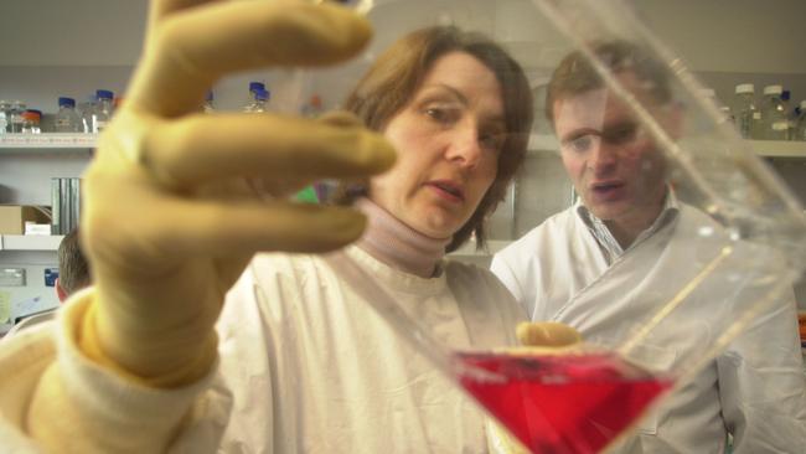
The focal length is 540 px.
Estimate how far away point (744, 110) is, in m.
1.67
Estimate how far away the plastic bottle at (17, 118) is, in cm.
187.1
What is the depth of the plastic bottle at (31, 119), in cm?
184.5
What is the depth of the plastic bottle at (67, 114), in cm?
193.0
